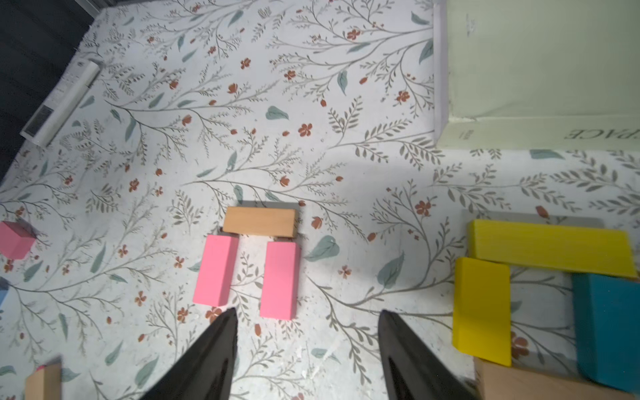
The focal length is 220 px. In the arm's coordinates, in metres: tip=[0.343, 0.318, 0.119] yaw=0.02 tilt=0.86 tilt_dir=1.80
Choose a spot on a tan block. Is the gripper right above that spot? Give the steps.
Tan block: at (258, 221)
Going straight down, the gripper lands at: (341, 307)
Offset right in the picture ≈ -0.076 m
Offset up in the picture ≈ 0.072 m
Picture right, in the arm's axes = (cos(yaw), sin(yaw)) = (cos(0.02), sin(0.02)) = (1.000, 0.020)
Picture up, in the arm's axes = (-sin(yaw), cos(yaw)) = (-0.020, 1.000)
Move = offset right × picture right + offset up × picture up = -0.076 × (1.000, 0.020) + 0.072 × (-0.020, 1.000) = (-0.077, 0.070) m
New position = tip + move = (0.343, 0.318) + (-0.077, 0.070) = (0.266, 0.388) m
Length of the move = √((-0.077)² + 0.070²) = 0.104 m
Lined up (within 0.02 m)? 0.104 ≥ 0.02, so no
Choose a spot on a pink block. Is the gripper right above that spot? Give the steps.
Pink block: at (221, 246)
Going straight down, the gripper lands at: (341, 307)
Offset right in the picture ≈ -0.114 m
Offset up in the picture ≈ 0.050 m
Picture right, in the arm's axes = (cos(yaw), sin(yaw)) = (cos(0.02), sin(0.02)) = (1.000, 0.020)
Picture up, in the arm's axes = (-sin(yaw), cos(yaw)) = (-0.020, 1.000)
Move = offset right × picture right + offset up × picture up = -0.114 × (1.000, 0.020) + 0.050 × (-0.020, 1.000) = (-0.115, 0.048) m
New position = tip + move = (0.343, 0.318) + (-0.115, 0.048) = (0.228, 0.366) m
Length of the move = √((-0.115)² + 0.048²) = 0.125 m
Lined up (within 0.02 m)? 0.125 ≥ 0.02, so no
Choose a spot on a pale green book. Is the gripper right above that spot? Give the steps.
Pale green book: at (536, 71)
Going straight down, the gripper lands at: (341, 307)
Offset right in the picture ≈ 0.162 m
Offset up in the picture ≈ 0.158 m
Picture right, in the arm's axes = (cos(yaw), sin(yaw)) = (cos(0.02), sin(0.02)) = (1.000, 0.020)
Picture up, in the arm's axes = (-sin(yaw), cos(yaw)) = (-0.020, 1.000)
Move = offset right × picture right + offset up × picture up = 0.162 × (1.000, 0.020) + 0.158 × (-0.020, 1.000) = (0.159, 0.161) m
New position = tip + move = (0.343, 0.318) + (0.159, 0.161) = (0.502, 0.479) m
Length of the move = √(0.159² + 0.161²) = 0.226 m
Lined up (within 0.02 m)? 0.226 ≥ 0.02, so no
